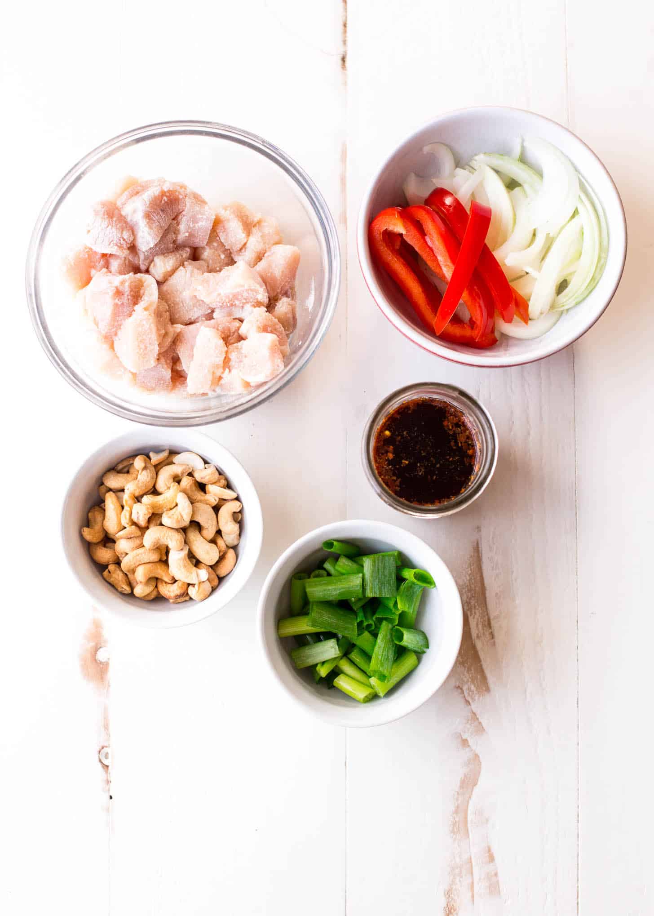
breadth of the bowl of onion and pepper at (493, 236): 5.5 in.
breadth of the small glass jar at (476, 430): 2.8 in.
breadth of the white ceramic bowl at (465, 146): 5.3 in.
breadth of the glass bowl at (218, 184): 6.6 in.
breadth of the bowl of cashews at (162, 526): 4.2 in.
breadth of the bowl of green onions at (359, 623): 4.3 in.
